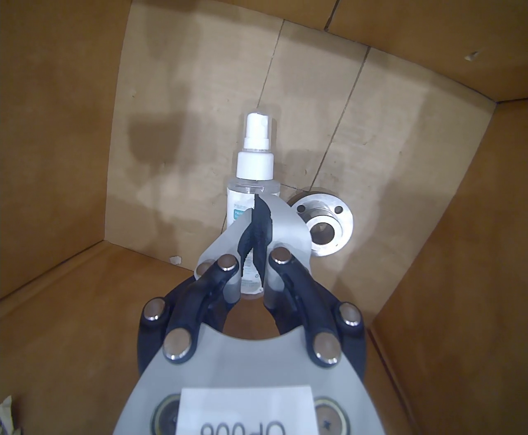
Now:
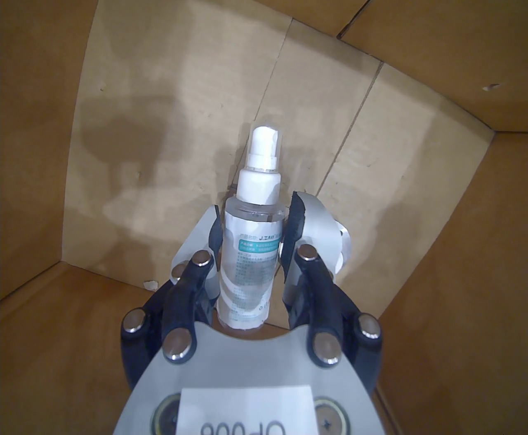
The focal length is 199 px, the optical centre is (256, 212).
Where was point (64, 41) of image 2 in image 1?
[102, 58]
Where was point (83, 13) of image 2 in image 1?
[115, 34]
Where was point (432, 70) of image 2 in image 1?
[416, 47]
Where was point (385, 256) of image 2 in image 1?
[389, 232]
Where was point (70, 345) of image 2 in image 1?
[108, 301]
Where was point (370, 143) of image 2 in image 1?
[364, 122]
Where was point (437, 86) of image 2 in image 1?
[426, 62]
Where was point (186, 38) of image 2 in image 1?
[197, 47]
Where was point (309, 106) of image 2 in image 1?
[303, 93]
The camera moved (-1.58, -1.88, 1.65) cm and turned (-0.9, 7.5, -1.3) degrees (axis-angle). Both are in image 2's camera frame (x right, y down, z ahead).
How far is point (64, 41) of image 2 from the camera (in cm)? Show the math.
Match in image 1: (102, 58)
Lens distortion: too large to triangulate
Estimated depth ≈ 9.9 cm
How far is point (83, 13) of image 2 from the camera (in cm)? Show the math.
Match in image 1: (115, 34)
Lens distortion: too large to triangulate
Estimated depth ≈ 10.1 cm
